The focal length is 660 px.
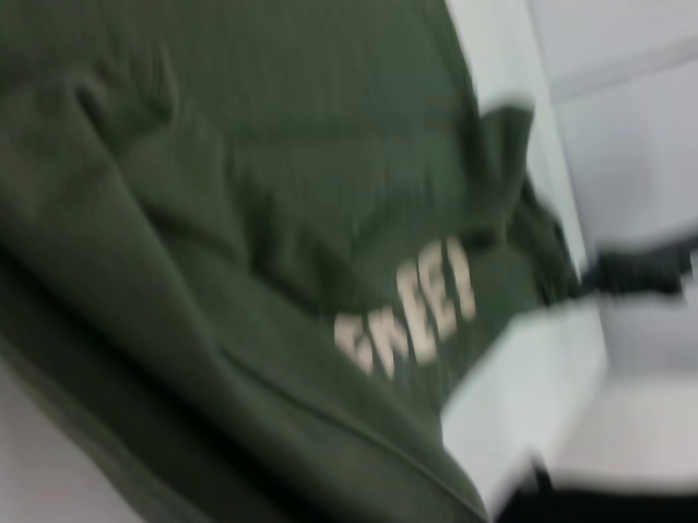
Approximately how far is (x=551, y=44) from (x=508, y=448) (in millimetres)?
579

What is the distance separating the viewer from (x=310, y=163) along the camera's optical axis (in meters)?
0.30

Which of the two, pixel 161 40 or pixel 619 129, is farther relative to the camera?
pixel 619 129

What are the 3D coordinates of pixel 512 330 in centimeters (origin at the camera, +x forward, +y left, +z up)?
(54.0, -13.2, -5.6)

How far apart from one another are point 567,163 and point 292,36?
648mm

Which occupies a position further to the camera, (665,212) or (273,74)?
(665,212)

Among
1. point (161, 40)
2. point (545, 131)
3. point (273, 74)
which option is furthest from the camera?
point (545, 131)

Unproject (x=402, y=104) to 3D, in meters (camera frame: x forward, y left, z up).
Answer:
(0.412, -0.033, 0.097)

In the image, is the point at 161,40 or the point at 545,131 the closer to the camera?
the point at 161,40

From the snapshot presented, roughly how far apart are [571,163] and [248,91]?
0.69 meters

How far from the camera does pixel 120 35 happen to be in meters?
0.21

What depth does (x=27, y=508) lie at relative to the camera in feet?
0.53

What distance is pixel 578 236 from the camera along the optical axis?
851 millimetres

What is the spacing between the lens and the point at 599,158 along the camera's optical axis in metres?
0.86

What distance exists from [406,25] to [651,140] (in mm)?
512

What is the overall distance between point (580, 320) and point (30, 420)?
2.279ft

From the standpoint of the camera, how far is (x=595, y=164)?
0.87 m

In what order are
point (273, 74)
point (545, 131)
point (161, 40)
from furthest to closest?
point (545, 131) → point (273, 74) → point (161, 40)

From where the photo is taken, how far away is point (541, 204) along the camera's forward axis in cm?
68.0

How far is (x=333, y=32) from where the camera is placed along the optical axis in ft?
1.13

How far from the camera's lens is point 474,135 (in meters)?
0.52

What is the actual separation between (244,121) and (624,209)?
0.72 meters

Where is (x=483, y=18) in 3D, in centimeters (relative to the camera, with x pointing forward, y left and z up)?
(63.2, -12.6, 22.9)
